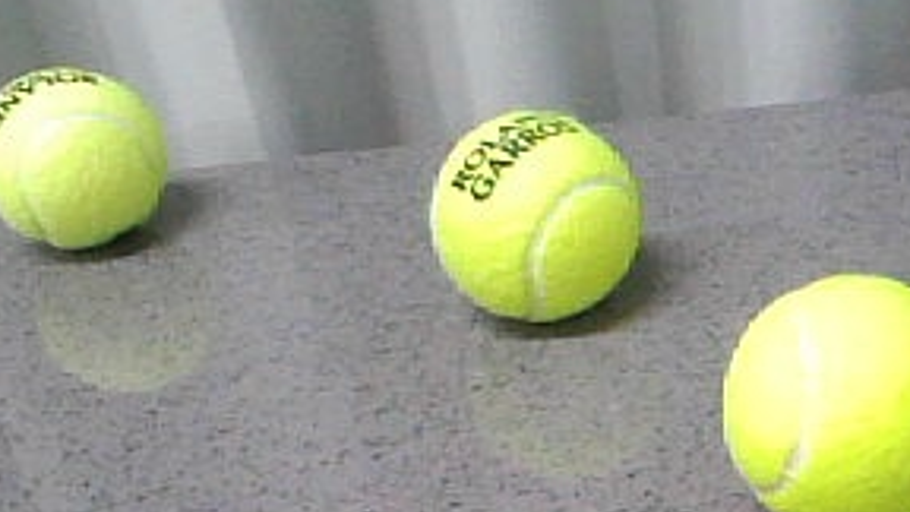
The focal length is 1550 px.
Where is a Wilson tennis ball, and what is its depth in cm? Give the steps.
Position in the image: (532, 194)
Edge pixels: (431, 216), (639, 216)
Size in pixels = 639 − 431 = 208 px
Actual size ≈ 6.6 cm
Distance = focal length × actual size / size in pixels = 1550 × 6.6 / 208 = 49.2 cm
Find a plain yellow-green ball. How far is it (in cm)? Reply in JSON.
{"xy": [857, 399], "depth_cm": 36.7}
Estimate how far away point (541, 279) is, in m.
0.487
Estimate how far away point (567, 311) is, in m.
0.502
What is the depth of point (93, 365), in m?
0.525
